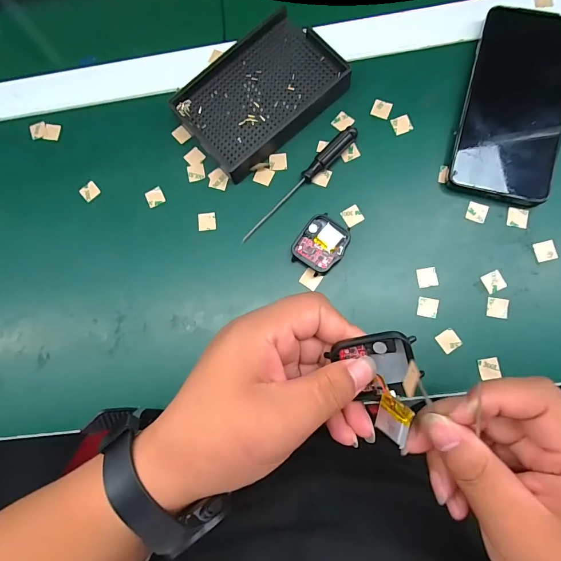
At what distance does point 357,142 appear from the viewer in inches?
12.30

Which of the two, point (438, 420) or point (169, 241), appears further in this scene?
point (169, 241)

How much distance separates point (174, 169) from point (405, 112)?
212 mm

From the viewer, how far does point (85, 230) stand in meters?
0.328

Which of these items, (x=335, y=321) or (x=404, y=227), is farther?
(x=404, y=227)

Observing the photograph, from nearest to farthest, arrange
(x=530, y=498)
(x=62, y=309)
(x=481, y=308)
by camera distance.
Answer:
1. (x=530, y=498)
2. (x=481, y=308)
3. (x=62, y=309)

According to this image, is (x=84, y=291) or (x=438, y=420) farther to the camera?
(x=84, y=291)

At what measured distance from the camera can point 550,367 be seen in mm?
269

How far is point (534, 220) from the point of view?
288mm

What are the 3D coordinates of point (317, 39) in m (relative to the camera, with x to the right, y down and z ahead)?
(0.033, -0.209, 0.308)

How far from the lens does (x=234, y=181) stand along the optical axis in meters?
0.316

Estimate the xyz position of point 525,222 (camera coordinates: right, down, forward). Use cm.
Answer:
(20.0, -4.7, 29.0)

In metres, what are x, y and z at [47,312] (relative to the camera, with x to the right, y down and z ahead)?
(-0.209, 0.029, 0.317)

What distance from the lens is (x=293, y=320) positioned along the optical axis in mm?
188

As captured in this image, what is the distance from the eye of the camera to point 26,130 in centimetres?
34.1

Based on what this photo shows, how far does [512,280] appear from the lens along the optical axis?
28.5 cm

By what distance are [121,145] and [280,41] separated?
0.174 meters

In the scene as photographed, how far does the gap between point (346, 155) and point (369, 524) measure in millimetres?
283

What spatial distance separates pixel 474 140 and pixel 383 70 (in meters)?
0.104

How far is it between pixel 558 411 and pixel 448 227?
0.558ft

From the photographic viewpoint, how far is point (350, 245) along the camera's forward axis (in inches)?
11.78

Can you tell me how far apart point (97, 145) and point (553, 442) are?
15.77 inches

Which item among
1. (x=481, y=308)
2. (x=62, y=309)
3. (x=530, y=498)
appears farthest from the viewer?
(x=62, y=309)
